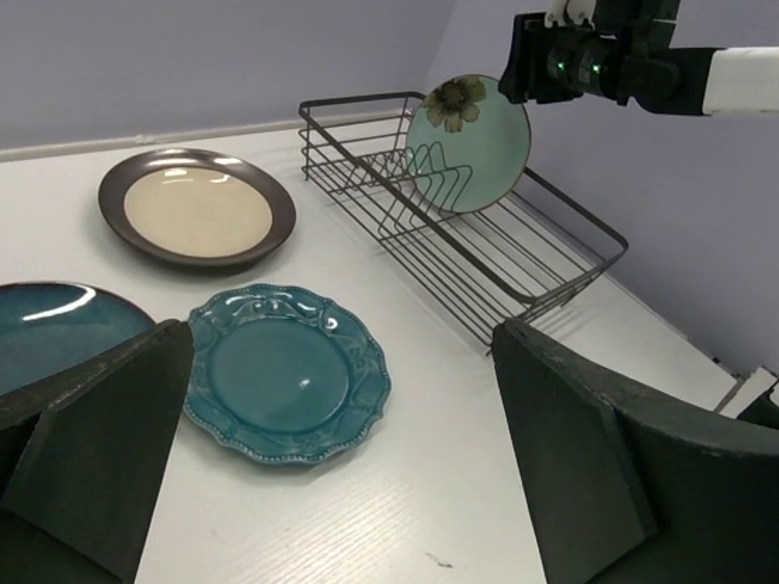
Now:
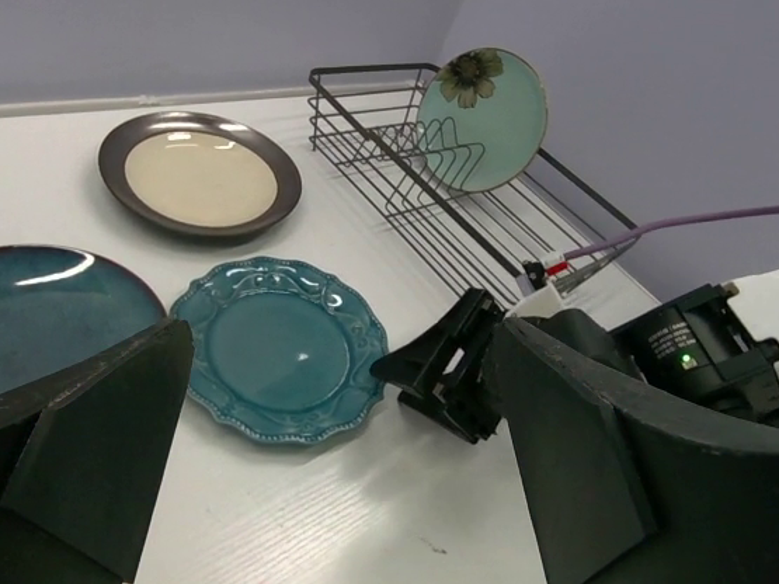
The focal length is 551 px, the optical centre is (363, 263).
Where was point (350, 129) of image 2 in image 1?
[340, 158]
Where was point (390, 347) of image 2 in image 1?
[388, 366]
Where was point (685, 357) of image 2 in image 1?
moved
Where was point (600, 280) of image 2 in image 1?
[593, 292]
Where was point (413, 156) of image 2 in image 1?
[403, 181]
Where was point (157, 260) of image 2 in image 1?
[158, 291]
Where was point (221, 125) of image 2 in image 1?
[215, 160]
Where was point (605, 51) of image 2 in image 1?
hidden
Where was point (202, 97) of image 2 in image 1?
[197, 134]
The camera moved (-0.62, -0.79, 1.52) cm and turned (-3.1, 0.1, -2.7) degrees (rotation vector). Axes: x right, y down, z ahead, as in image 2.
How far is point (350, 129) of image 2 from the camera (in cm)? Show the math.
In image 1: (340, 158)
Lens distortion: small
With the camera's turn undone = (340, 158) rotated by (3.1, -0.1, 2.7) degrees = (344, 126)
Shift in x = 344 - 350 = -6 px, too small to triangulate
Depth by eye ≈ 83.0 cm
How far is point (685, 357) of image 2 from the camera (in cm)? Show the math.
In image 1: it moved, so can't triangulate
Depth by eye ≈ 32.8 cm
